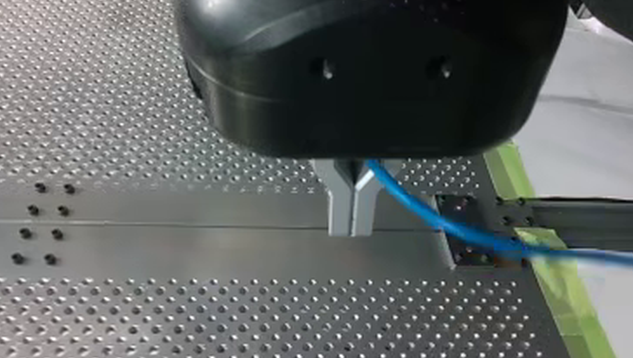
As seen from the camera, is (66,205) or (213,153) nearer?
(66,205)

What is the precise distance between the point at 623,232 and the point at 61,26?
0.804m

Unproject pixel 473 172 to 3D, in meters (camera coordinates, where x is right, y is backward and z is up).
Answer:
(0.202, -0.682, 0.008)

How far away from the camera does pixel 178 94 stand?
702 millimetres

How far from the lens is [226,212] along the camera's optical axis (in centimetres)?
58.6

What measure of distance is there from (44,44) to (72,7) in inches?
3.71

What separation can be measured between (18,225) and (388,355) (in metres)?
0.396

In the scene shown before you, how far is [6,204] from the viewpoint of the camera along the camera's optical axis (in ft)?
1.817

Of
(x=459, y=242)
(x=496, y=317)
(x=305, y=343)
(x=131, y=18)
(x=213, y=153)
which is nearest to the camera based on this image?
(x=305, y=343)

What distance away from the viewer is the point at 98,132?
639 millimetres

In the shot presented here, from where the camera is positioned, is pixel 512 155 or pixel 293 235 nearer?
pixel 293 235

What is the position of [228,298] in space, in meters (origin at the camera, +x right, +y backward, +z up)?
(-0.087, -0.517, -0.118)

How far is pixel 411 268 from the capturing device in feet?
1.873

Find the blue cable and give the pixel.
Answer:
(451, 232)

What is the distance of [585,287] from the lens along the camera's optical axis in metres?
0.589

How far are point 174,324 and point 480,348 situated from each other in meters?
0.299

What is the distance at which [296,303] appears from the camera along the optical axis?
1.718 feet

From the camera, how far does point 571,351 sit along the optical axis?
53.7 cm
